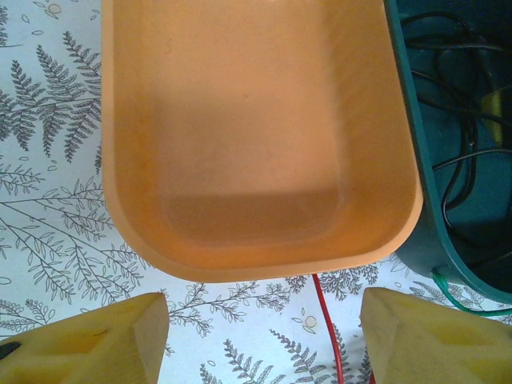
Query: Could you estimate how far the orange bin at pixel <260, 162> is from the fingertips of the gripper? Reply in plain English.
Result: Looks like 0.135 m.
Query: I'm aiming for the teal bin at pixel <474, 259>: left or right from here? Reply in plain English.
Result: Looks like right.
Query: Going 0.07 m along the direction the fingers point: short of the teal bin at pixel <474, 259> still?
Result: yes
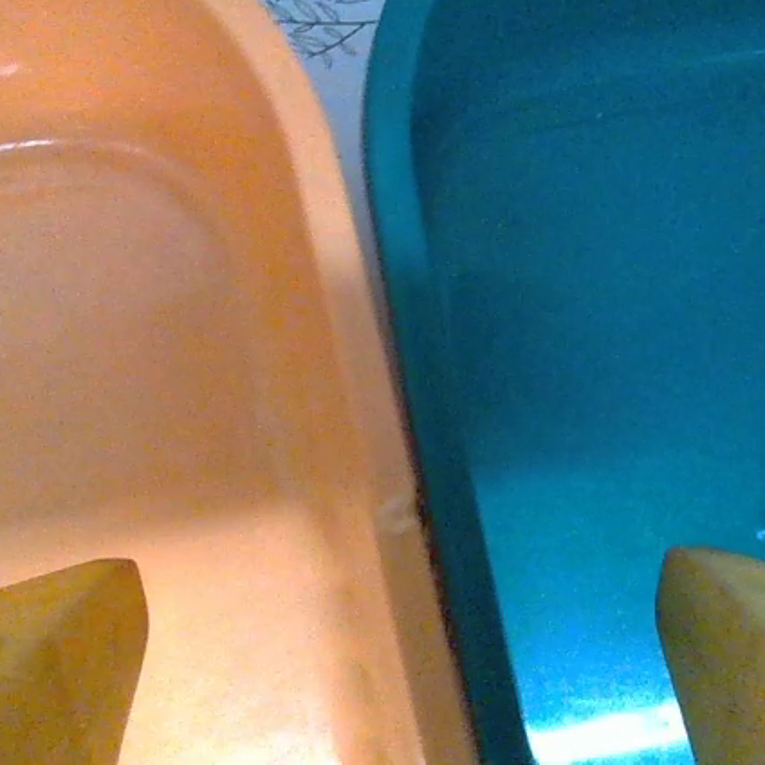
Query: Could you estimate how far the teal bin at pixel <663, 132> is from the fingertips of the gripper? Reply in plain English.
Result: Looks like 0.117 m.
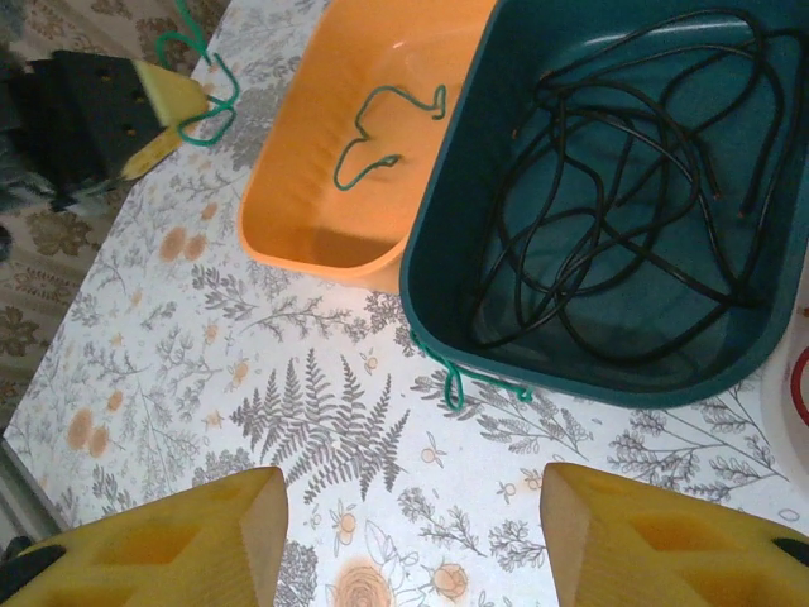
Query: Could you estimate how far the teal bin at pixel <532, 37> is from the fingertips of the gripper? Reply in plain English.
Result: Looks like 0.299 m.
